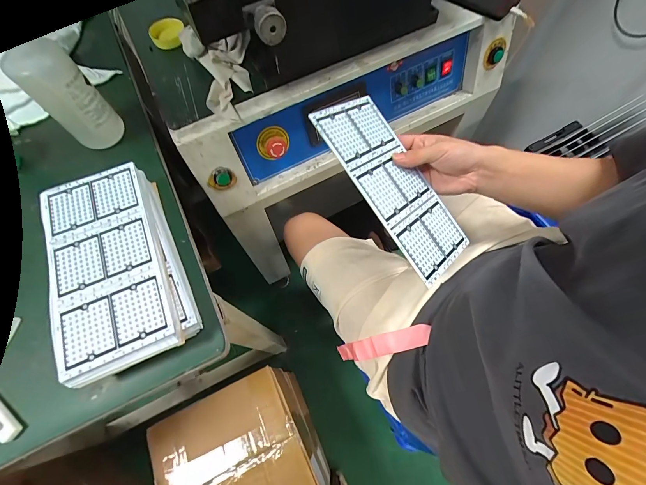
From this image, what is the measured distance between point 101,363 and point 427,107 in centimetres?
73.2

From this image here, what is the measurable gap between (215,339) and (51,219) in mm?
254

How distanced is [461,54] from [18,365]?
0.890 m

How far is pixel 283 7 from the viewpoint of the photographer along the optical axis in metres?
0.337

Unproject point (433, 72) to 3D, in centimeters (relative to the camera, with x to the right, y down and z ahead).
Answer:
(23.1, -35.6, 62.9)

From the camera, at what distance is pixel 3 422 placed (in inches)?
13.07

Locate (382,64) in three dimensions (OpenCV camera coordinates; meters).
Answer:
(0.109, -0.324, 0.548)

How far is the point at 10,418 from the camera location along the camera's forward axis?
0.335m

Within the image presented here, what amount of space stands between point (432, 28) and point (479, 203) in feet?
1.132

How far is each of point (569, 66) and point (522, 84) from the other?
0.118 metres

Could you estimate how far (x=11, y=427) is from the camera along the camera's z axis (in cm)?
33.0

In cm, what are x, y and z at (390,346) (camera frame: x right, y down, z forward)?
(10.2, 15.6, 44.9)

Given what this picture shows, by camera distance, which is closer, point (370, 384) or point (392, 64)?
point (370, 384)

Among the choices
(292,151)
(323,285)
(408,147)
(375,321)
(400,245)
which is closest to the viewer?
(400,245)

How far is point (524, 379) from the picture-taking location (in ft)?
0.637

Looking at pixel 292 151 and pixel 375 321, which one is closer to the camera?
pixel 375 321

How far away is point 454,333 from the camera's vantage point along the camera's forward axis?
34.9 cm

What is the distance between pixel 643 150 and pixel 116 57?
0.810 m

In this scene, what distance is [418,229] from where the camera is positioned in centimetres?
36.8

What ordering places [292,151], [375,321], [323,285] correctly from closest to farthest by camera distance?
[375,321] → [323,285] → [292,151]

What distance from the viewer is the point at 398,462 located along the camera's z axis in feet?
2.858

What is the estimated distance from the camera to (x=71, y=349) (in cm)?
31.5

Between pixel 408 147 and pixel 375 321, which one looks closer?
pixel 408 147
